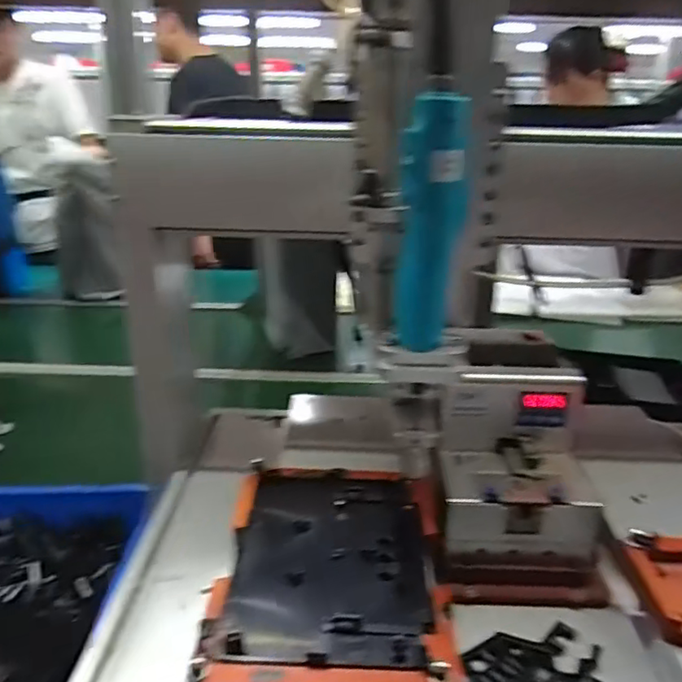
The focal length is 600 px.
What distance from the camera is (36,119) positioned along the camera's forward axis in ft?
5.961

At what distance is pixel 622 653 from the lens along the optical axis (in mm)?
440

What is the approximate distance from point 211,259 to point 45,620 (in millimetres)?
1672

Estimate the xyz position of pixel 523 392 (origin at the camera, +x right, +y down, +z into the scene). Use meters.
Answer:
(0.162, 0.046, 0.534)

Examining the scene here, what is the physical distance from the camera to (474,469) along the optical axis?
51.6cm

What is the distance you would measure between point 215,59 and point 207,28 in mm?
185

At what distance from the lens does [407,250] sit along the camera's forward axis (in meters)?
0.412

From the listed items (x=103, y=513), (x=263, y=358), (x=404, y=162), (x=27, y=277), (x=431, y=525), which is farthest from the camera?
(x=27, y=277)

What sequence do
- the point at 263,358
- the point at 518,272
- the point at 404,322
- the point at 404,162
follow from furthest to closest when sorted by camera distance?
the point at 263,358, the point at 518,272, the point at 404,322, the point at 404,162

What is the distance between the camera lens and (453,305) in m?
0.459

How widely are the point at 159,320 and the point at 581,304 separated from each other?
1420mm

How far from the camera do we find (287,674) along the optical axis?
0.348m

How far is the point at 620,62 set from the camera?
1.668 meters

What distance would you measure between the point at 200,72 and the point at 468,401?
1.853 metres

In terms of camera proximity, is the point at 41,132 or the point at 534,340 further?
the point at 41,132

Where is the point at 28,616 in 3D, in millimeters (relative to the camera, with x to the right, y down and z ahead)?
(-288, 254, 557)

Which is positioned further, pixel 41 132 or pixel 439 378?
pixel 41 132

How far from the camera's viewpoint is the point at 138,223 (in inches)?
21.11

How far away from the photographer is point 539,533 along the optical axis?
1.594 feet

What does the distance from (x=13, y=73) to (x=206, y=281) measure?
824 mm

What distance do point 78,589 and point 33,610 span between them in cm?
4.8

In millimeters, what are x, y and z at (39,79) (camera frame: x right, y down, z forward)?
(-895, -777, 1794)

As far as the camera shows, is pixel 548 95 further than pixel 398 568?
Yes
